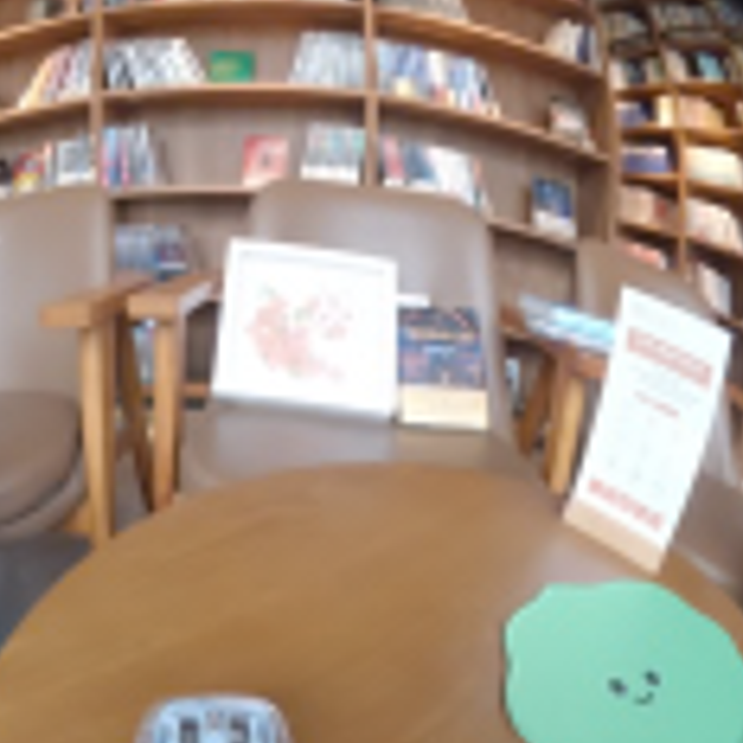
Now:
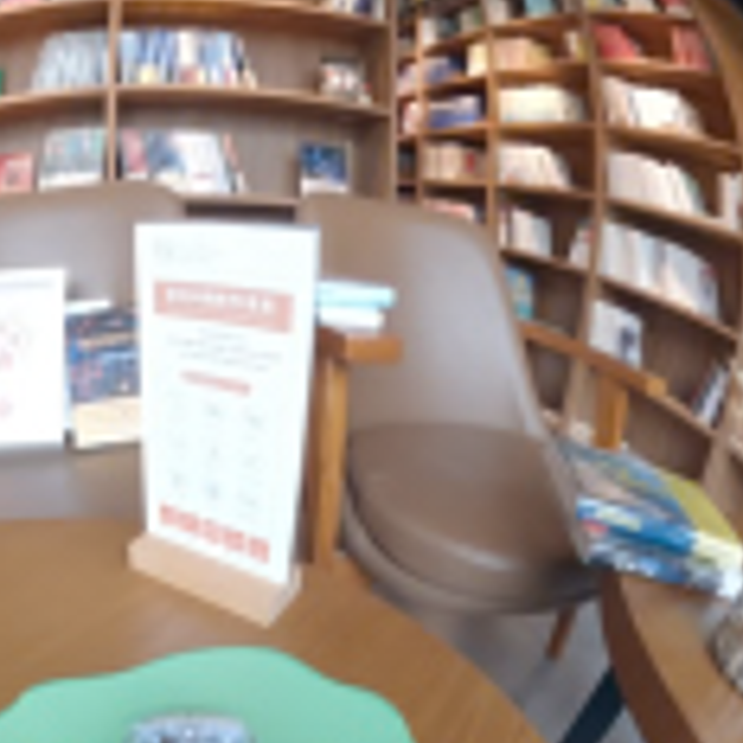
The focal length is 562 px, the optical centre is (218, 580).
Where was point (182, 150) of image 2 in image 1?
[436, 165]
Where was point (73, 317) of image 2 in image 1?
[402, 306]
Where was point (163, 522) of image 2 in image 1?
[589, 490]
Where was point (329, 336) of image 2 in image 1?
hidden
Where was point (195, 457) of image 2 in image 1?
[629, 450]
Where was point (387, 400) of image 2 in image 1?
hidden
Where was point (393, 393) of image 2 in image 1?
hidden
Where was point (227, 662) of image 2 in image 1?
[643, 590]
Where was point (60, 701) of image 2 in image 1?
[564, 595]
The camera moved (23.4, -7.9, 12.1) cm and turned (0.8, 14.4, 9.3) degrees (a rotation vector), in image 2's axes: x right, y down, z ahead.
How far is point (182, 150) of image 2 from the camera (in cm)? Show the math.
Match in image 1: (436, 165)
Lens distortion: too large to triangulate
Estimated depth ≈ 130.6 cm
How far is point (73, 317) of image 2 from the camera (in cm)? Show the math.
Match in image 1: (402, 306)
Lens distortion: too large to triangulate
Estimated depth ≈ 75.9 cm
